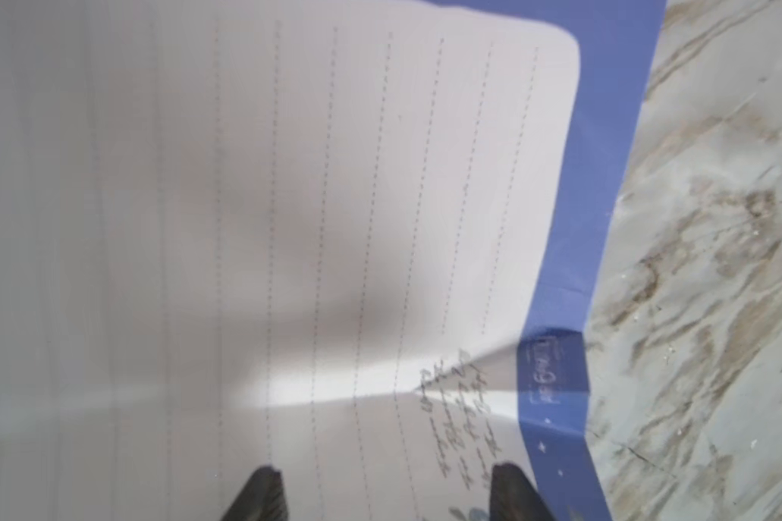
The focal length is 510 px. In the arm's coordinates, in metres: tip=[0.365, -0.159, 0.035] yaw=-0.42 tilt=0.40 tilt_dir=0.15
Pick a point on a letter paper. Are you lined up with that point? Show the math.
Letter paper: at (222, 201)
Going straight down, the gripper lands at: (364, 430)
Error right in the picture ≈ -0.026 m
Error up in the picture ≈ 0.050 m
Picture right, in the arm's axes = (cos(yaw), sin(yaw)) = (cos(-0.42), sin(-0.42)) = (0.913, -0.408)
Picture up, in the arm's axes = (-sin(yaw), cos(yaw)) = (0.408, 0.913)
Move = error right · picture right + error up · picture up = -0.026 · (0.913, -0.408) + 0.050 · (0.408, 0.913) = (-0.003, 0.056) m
Target = tip + move = (0.365, -0.159) + (-0.003, 0.056) = (0.362, -0.103) m
Distance to move = √((-0.003)² + 0.056²) = 0.056 m
Lined up (within 0.02 m)? 0.056 ≥ 0.02, so no
